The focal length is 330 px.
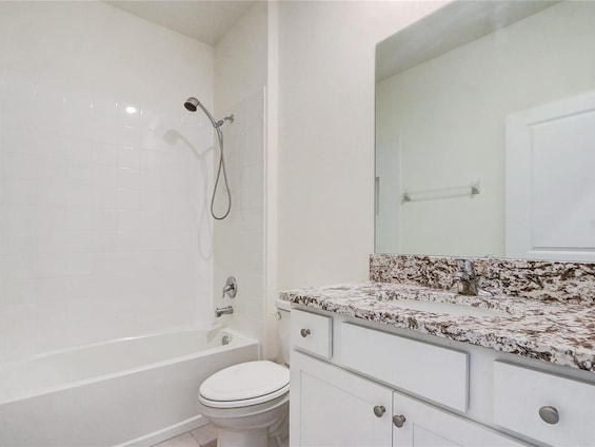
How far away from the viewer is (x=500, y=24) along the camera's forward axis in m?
1.11

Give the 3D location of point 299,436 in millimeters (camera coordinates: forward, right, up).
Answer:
(1043, 6, -681)

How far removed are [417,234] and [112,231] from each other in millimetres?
1866

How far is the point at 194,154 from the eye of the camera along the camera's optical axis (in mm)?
2474

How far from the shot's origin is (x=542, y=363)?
0.57 meters

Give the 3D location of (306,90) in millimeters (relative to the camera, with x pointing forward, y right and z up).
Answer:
(1807, 51, 736)

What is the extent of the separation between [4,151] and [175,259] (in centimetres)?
115

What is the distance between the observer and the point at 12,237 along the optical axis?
1.78 meters

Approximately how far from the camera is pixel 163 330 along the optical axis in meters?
2.28

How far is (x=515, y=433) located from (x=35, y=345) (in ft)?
7.46

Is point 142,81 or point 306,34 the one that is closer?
point 306,34

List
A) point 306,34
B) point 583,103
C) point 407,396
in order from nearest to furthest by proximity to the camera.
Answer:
point 407,396 < point 583,103 < point 306,34

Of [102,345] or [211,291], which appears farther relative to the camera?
[211,291]

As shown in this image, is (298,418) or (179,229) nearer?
(298,418)

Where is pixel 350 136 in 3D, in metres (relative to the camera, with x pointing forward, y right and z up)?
(1.55, 0.25, 0.41)

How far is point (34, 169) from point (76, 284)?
71cm

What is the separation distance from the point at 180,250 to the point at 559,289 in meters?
2.16

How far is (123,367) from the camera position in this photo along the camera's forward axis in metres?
2.04

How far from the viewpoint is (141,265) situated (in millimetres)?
2217

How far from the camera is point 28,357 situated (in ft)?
5.79

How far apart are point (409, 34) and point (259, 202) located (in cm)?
118

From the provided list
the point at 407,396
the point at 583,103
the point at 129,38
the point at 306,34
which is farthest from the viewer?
the point at 129,38

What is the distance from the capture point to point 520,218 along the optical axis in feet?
3.43
